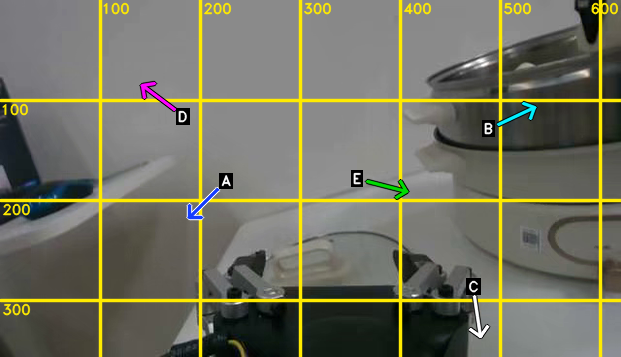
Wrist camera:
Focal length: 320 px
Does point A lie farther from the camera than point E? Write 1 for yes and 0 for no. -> 1
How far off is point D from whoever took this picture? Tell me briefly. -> 685 mm or so.
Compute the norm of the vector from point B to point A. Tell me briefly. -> Close to 727 mm.
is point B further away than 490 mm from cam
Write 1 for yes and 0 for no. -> 0
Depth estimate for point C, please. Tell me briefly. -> Approximately 296 mm.
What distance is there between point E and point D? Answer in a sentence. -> My estimate is 604 mm.
